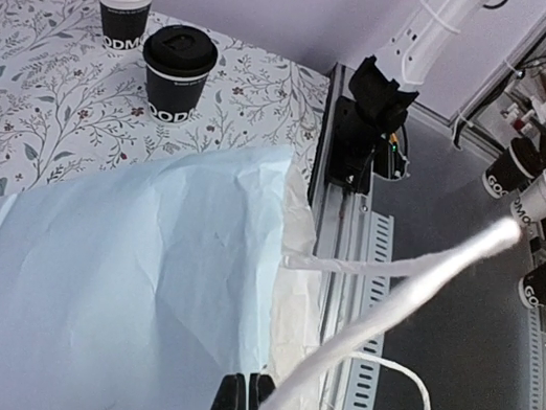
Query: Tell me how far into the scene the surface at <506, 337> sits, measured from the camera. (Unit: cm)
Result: 46.9 cm
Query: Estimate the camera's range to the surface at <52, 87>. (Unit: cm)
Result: 42.5 cm
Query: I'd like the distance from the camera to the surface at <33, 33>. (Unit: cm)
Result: 46.7 cm
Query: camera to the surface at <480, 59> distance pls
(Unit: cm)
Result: 57.9 cm
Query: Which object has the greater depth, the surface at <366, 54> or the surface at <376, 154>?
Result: The surface at <366, 54>
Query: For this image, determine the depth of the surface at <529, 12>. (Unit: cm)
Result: 46.8 cm
